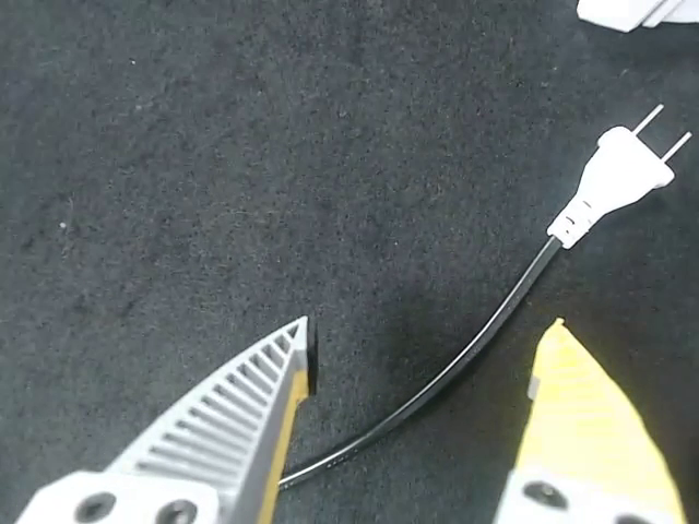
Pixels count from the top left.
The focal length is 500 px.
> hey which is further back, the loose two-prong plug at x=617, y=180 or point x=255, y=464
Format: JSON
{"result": "loose two-prong plug at x=617, y=180"}
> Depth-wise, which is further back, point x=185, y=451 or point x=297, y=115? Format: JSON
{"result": "point x=297, y=115"}
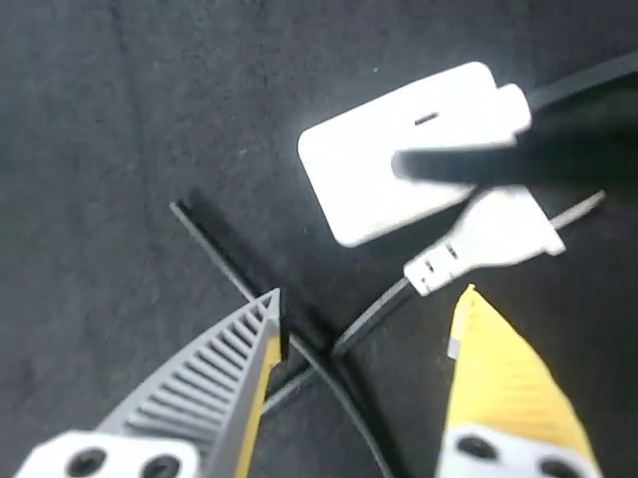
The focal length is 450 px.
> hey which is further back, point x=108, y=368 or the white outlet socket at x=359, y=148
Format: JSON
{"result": "point x=108, y=368"}
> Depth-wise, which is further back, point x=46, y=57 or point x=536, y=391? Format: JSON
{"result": "point x=46, y=57"}
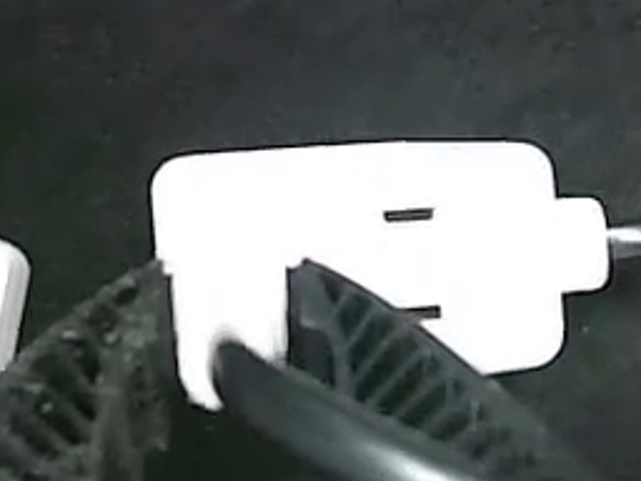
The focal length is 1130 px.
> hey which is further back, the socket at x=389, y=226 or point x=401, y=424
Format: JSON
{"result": "socket at x=389, y=226"}
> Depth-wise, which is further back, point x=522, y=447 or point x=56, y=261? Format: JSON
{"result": "point x=56, y=261"}
